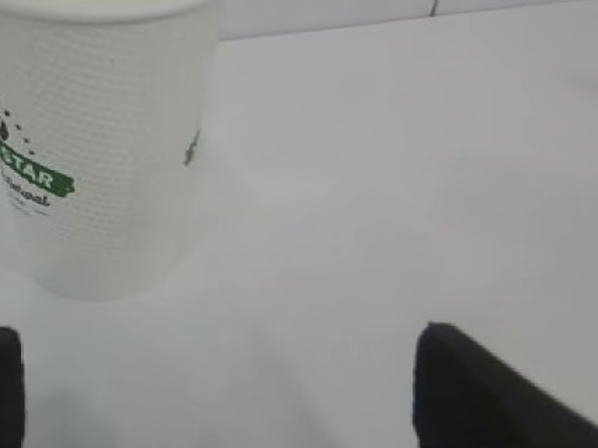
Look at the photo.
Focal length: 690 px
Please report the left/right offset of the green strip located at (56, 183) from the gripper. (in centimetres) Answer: left: 4.9
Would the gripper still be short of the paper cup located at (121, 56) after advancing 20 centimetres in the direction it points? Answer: No
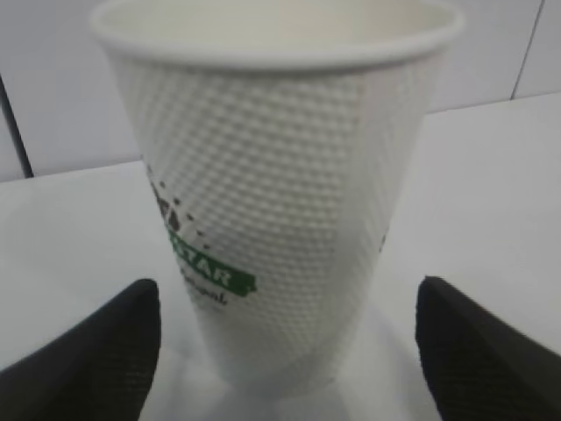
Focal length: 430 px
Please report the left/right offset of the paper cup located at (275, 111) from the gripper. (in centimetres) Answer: left: 0.3
